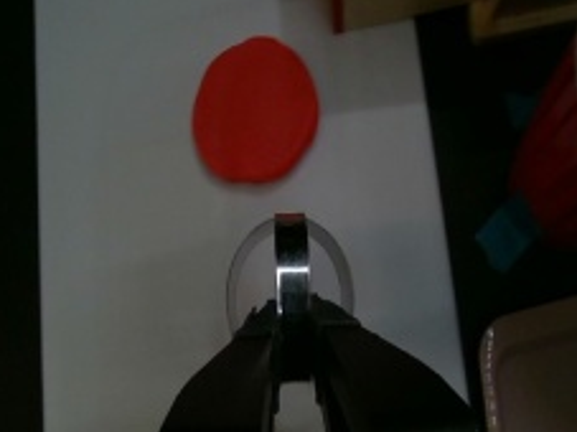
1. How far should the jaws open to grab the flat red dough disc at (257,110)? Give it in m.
Close to 0.080 m.
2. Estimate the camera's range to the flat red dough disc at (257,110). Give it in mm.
It's roughly 250 mm from the lens.
